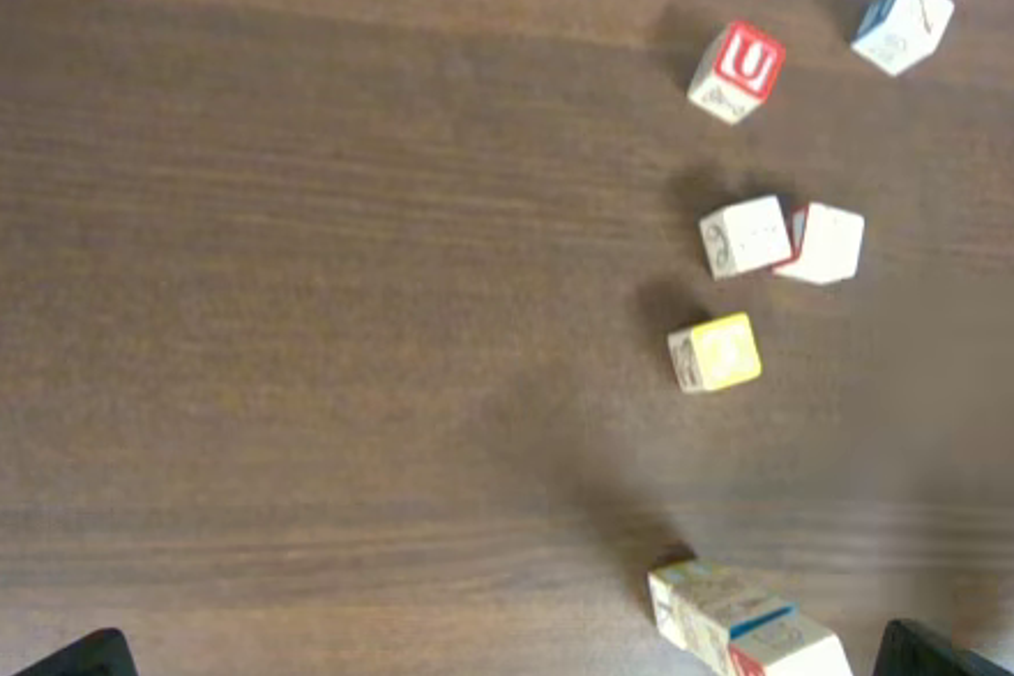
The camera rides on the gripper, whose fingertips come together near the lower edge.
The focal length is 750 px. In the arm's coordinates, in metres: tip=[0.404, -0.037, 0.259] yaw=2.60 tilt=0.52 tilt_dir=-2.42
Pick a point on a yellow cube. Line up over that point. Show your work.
Yellow cube: pixel (717, 356)
Where the gripper would land: (413, 491)
Error right in the image ~ 0.141 m
Error up in the image ~ 0.066 m
Image right, in the arm's axes = (cos(yaw), sin(yaw)) = (cos(2.60), sin(2.60)) = (-0.857, 0.516)
Image up, in the arm's axes = (-sin(yaw), cos(yaw)) = (-0.516, -0.857)
Move = error right * image right + error up * image up = 0.141 * (-0.857, 0.516) + 0.066 * (-0.516, -0.857) = (-0.155, 0.016) m
Goal = tip + move = (0.404, -0.037) + (-0.155, 0.016) = (0.249, -0.021) m
Length of the move = sqrt((-0.155)**2 + 0.016**2) = 0.156 m
Lined up before moving (within 0.02 m)? 0.156 >= 0.02, so no
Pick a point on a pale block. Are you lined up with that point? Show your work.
Pale block: pixel (747, 241)
Where the gripper would land: (413, 491)
Error right in the image ~ 0.156 m
Error up in the image ~ 0.122 m
Image right, in the arm's axes = (cos(yaw), sin(yaw)) = (cos(2.60), sin(2.60)) = (-0.857, 0.516)
Image up, in the arm's axes = (-sin(yaw), cos(yaw)) = (-0.516, -0.857)
Move = error right * image right + error up * image up = 0.156 * (-0.857, 0.516) + 0.122 * (-0.516, -0.857) = (-0.197, -0.024) m
Goal = tip + move = (0.404, -0.037) + (-0.197, -0.024) = (0.207, -0.061) m
Length of the move = sqrt((-0.197)**2 + (-0.024)**2) = 0.198 m
Lined up (within 0.02 m)? 0.198 >= 0.02, so no
